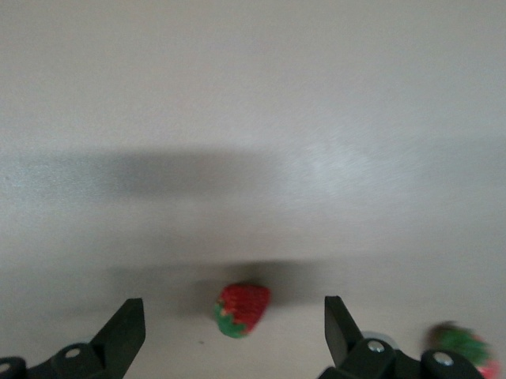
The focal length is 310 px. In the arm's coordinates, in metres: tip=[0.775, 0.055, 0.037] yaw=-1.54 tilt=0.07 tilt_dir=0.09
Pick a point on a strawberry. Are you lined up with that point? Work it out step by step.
Strawberry: pixel (241, 304)
Going straight down, the gripper lands at: (238, 276)
Offset right in the image ≈ 0.003 m
Offset up in the image ≈ -0.010 m
Image right, in the arm's axes = (cos(yaw), sin(yaw)) = (cos(-1.54), sin(-1.54)) = (0.031, -1.000)
Image up, in the arm's axes = (-sin(yaw), cos(yaw)) = (1.000, 0.031)
Move = offset right × image right + offset up × image up = 0.003 × (0.031, -1.000) + (-0.010) × (1.000, 0.031) = (-0.010, -0.003) m
Target = tip + move = (0.775, 0.055) + (-0.010, -0.003) = (0.765, 0.052) m
Length of the move = √((-0.010)² + (-0.003)²) = 0.010 m
Lined up (within 0.02 m)? 0.010 < 0.02, so yes
